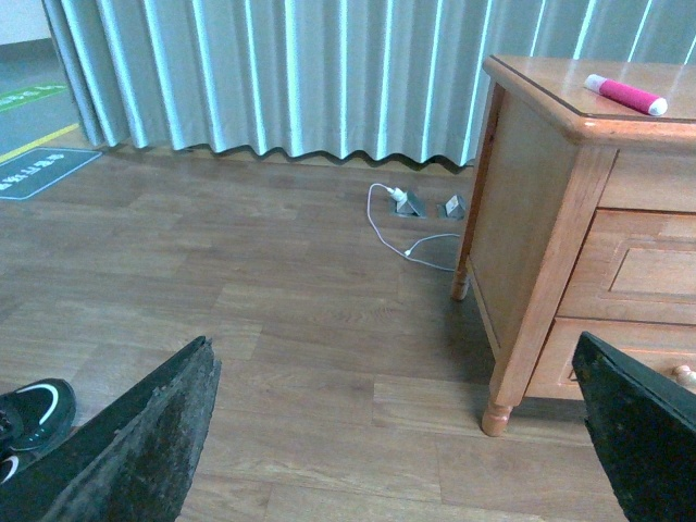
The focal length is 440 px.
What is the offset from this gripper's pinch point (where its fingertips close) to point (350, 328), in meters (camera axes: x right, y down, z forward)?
(-0.002, 0.111, 0.832)

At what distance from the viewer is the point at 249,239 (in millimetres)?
1233

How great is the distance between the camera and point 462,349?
34.97 inches

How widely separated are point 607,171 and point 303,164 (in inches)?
55.48

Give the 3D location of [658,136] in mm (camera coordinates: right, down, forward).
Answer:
(289, -122, 399)

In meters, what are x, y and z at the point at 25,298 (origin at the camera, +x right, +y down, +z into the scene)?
(-0.741, 0.072, 0.989)

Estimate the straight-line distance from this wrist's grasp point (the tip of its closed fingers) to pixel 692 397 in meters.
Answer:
0.058

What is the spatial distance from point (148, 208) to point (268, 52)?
692 millimetres

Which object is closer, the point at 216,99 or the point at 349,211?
the point at 349,211

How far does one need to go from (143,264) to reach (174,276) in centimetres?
10.8

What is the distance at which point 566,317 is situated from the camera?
1.782 ft

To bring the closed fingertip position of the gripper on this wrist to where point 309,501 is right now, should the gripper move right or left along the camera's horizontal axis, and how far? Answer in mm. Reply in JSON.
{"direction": "left", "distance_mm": 63}

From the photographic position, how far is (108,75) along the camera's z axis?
5.314 ft

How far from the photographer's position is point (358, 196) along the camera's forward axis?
4.933ft

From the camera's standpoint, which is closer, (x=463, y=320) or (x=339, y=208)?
(x=463, y=320)

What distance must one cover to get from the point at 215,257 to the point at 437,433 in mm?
731

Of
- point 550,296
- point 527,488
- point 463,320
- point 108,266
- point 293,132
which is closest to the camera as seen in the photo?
point 550,296

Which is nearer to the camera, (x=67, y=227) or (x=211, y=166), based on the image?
(x=67, y=227)

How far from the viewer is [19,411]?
0.658 m

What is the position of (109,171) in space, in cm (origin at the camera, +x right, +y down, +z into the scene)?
(-91.0, -36.6, 164.5)

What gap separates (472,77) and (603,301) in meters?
1.238

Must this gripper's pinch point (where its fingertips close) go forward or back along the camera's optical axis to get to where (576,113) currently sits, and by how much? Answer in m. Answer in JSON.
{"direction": "forward", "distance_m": 0.310}

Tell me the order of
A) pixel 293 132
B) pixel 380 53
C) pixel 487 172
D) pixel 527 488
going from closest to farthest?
pixel 527 488 → pixel 487 172 → pixel 380 53 → pixel 293 132

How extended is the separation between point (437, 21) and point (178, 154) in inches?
44.11

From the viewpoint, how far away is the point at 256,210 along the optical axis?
4.571 feet

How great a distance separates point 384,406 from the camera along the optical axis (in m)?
0.764

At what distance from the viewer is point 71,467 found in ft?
0.205
